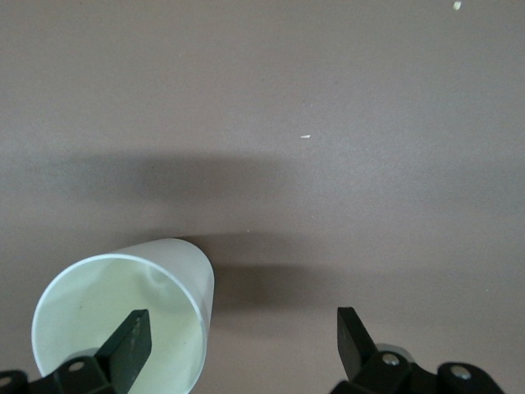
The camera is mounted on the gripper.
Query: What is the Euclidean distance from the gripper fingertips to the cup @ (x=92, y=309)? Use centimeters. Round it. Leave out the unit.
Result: 8
